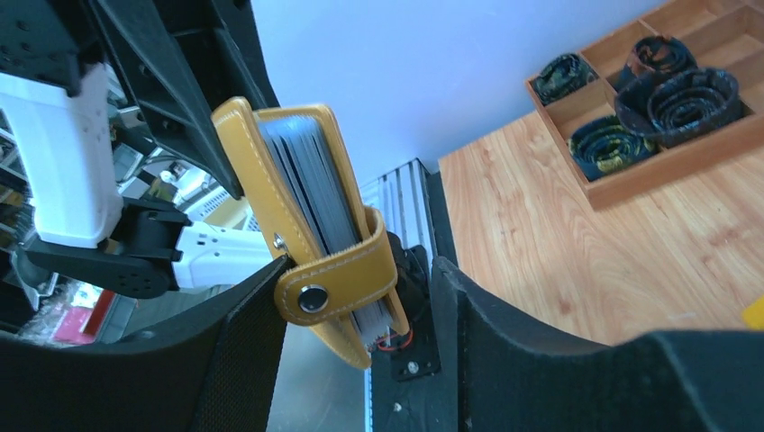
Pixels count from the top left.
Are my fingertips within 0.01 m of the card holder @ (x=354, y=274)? No
